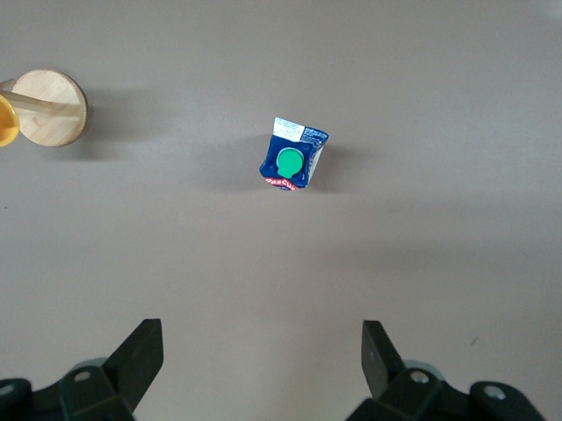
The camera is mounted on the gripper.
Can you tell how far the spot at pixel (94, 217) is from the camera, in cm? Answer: 62.0 centimeters
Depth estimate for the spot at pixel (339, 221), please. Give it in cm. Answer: 61.0 centimeters
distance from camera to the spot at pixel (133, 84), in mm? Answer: 584 millimeters
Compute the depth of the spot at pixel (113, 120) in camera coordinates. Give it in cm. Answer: 59.4 centimeters
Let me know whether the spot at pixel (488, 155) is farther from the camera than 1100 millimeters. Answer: No
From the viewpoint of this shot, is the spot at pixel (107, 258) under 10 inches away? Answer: No
